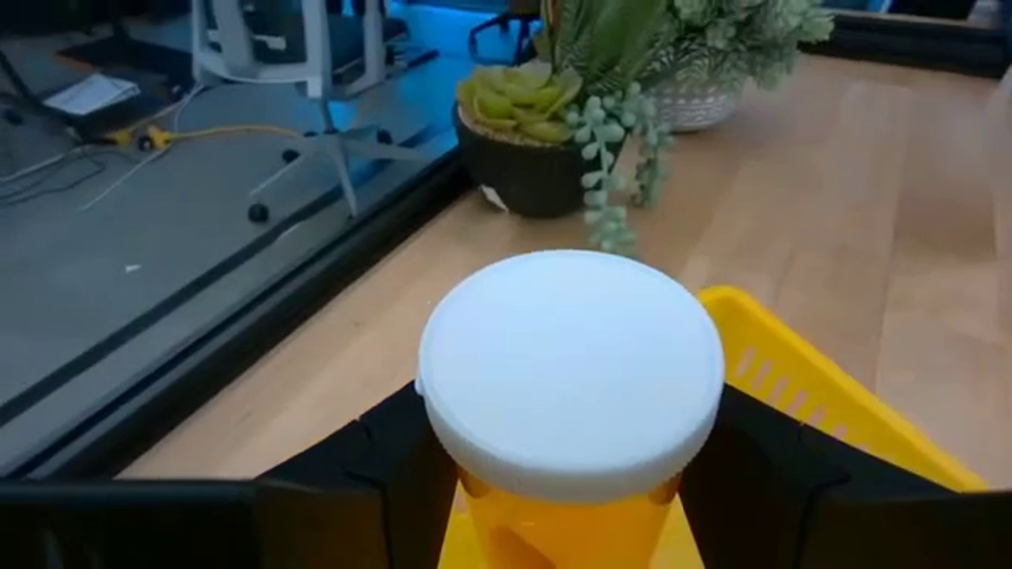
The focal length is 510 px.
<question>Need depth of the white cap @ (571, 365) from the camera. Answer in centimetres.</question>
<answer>Its depth is about 6.9 cm.</answer>
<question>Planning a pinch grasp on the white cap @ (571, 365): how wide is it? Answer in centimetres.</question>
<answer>It's about 4.1 cm across.</answer>
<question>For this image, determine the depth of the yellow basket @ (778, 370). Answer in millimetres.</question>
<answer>It's 158 mm away.</answer>
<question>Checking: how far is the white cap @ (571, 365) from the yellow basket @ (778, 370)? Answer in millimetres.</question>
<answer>Straight line: 118 mm.</answer>
